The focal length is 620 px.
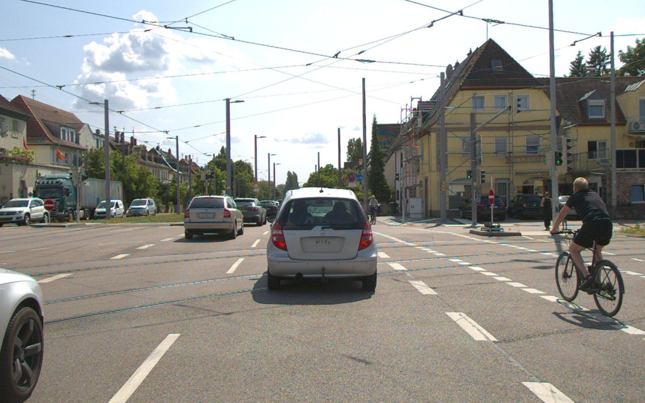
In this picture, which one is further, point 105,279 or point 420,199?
point 420,199

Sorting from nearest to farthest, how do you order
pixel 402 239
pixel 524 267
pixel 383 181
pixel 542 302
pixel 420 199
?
pixel 542 302
pixel 524 267
pixel 402 239
pixel 420 199
pixel 383 181

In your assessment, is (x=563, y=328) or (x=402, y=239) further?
(x=402, y=239)

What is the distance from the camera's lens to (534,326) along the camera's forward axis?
732 cm

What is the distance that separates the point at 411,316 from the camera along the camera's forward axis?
781 centimetres

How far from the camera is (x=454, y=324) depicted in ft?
24.5

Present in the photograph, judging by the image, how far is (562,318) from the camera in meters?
7.81

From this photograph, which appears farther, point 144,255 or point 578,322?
point 144,255

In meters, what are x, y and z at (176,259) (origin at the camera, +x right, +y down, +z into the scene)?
(-3.50, 1.32, 14.81)

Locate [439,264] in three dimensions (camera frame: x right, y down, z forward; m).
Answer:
(2.54, 1.32, 13.53)

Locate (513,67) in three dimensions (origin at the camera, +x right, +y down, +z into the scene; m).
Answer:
(14.04, -9.36, 45.56)

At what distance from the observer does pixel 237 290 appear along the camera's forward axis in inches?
384

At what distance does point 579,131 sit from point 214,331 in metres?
43.3

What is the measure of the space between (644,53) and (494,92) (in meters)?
26.1

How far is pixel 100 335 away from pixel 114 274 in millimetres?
5664

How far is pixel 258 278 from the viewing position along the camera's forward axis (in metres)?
11.2

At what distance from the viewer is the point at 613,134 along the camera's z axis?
3910cm

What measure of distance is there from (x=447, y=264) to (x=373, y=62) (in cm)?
767

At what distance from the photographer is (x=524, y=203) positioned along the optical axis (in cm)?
3929

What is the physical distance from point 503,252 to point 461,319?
369 inches

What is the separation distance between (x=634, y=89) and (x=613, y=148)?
816cm

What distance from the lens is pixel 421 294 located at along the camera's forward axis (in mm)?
9632

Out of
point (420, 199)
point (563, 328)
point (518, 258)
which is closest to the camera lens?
point (563, 328)
